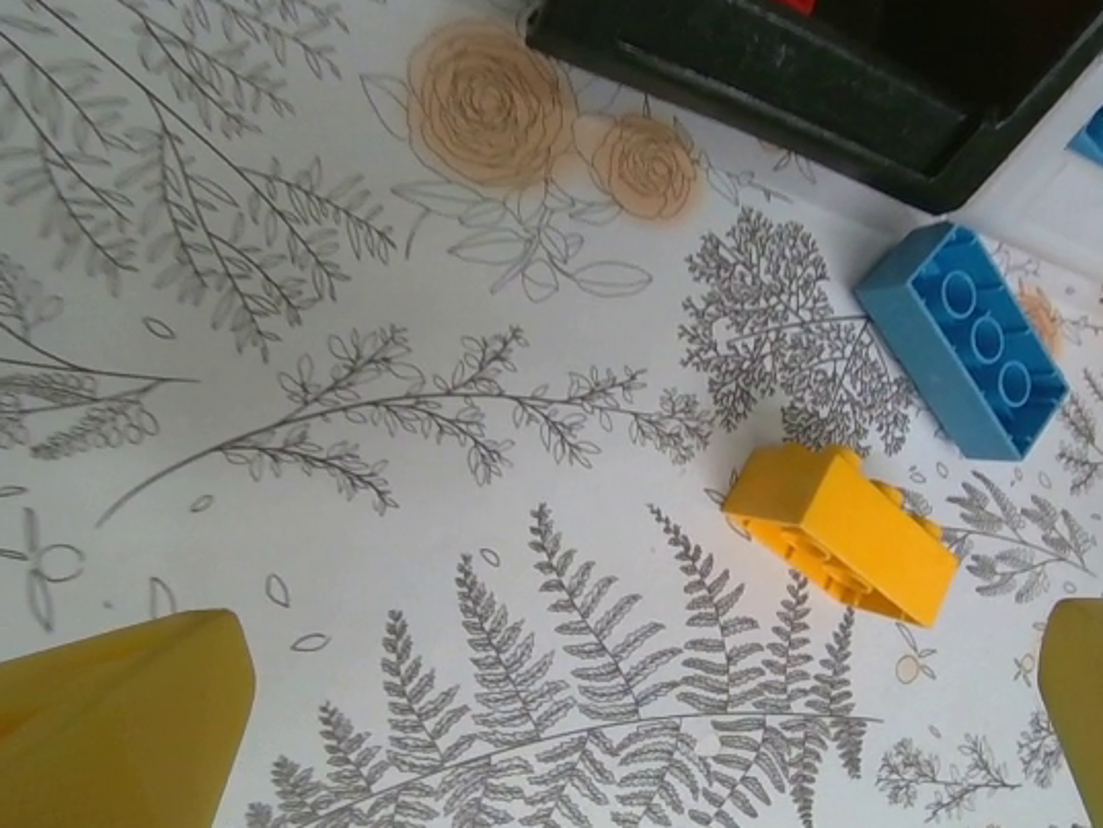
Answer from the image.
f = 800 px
The direction the black container at (939, 48) must move sideways to be horizontally centred in the image is left.
For the blue brick at (935, 296) versus the black container at (939, 48) in the camera frame, the vertical direction is down.
